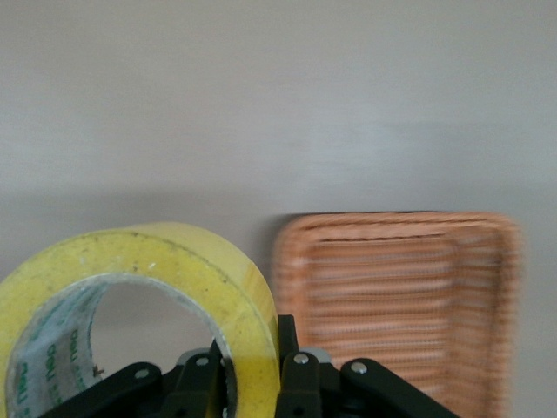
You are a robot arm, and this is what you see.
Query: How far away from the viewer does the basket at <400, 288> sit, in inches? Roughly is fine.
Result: Estimated at 15 inches.
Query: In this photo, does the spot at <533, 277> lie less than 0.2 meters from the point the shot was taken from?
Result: no
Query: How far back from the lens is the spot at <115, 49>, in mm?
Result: Approximately 323 millimeters.
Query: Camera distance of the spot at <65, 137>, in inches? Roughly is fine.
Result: 13 inches from the camera.
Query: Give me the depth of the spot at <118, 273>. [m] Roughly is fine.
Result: Depth: 0.11 meters.
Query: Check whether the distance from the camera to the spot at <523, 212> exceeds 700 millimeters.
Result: no
